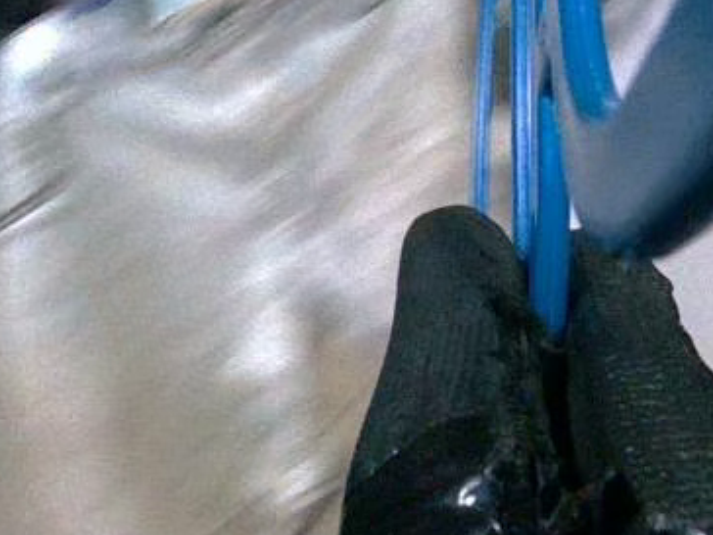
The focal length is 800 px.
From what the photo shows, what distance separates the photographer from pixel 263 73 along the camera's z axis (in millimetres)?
538

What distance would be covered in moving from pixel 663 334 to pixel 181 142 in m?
0.486

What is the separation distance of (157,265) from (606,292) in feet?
1.615

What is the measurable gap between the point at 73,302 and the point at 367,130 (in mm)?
230

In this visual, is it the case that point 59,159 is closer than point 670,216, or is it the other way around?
point 670,216

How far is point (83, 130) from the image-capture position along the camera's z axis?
1.599ft

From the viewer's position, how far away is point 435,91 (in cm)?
57.6

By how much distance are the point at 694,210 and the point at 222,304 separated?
53.8 centimetres

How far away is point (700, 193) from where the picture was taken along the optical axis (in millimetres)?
63

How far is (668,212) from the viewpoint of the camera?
0.215 feet

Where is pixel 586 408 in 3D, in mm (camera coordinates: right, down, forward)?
(19, 12, 65)

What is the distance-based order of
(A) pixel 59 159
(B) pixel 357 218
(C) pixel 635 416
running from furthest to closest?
(B) pixel 357 218 → (A) pixel 59 159 → (C) pixel 635 416

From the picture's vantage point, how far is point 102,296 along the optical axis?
1.674 feet

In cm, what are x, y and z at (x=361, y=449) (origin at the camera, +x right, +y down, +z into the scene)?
(0.1, 1.4, 6.5)

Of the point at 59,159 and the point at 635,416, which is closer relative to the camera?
the point at 635,416

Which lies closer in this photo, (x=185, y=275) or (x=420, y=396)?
(x=420, y=396)

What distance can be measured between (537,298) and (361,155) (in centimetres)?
52.4

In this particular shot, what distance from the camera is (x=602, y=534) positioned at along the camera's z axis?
60mm

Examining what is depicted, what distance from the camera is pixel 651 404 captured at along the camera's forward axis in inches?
2.48

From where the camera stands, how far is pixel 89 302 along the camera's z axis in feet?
1.647

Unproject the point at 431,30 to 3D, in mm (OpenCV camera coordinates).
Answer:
(54, -172, 561)

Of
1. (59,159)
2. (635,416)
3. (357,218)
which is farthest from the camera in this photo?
(357,218)

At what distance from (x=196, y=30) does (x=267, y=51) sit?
50 millimetres
